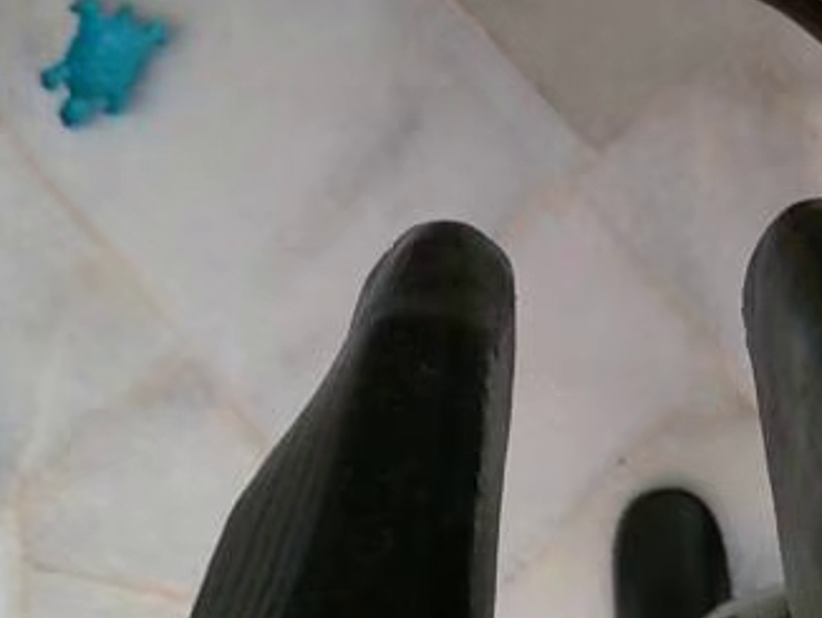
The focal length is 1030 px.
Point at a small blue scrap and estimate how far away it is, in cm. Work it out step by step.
Pixel: (114, 44)
Endpoints: (63, 121), (130, 5)
Apparent span = sqrt((130 - 63)^2 + (121 - 5)^2) = 134 px
Real span ≈ 8.9 cm
Distance from the camera = focal length * real span / apparent span = 1030 * 8.9 / 134 = 68.4 cm
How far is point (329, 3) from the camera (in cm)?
70.2
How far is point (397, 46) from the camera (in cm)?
69.2
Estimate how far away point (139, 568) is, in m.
0.62
